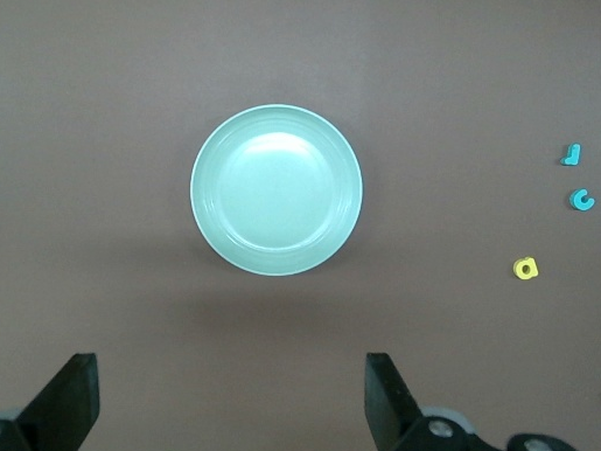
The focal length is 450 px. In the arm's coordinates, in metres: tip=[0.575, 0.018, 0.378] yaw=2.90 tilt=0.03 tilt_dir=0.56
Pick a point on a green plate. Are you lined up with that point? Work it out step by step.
Green plate: at (277, 175)
Going straight down, the gripper lands at: (260, 208)
Offset right in the picture ≈ 0.020 m
Offset up in the picture ≈ 0.039 m
Picture right, in the arm's axes = (cos(yaw), sin(yaw)) = (cos(2.90), sin(2.90)) = (-0.971, 0.239)
Picture up, in the arm's axes = (-sin(yaw), cos(yaw)) = (-0.239, -0.971)
Move = offset right × picture right + offset up × picture up = 0.020 × (-0.971, 0.239) + 0.039 × (-0.239, -0.971) = (-0.029, -0.033) m
New position = tip + move = (0.575, 0.018) + (-0.029, -0.033) = (0.546, -0.015) m
Length of the move = √((-0.029)² + (-0.033)²) = 0.044 m
Lined up (within 0.02 m)? 0.044 ≥ 0.02, so no
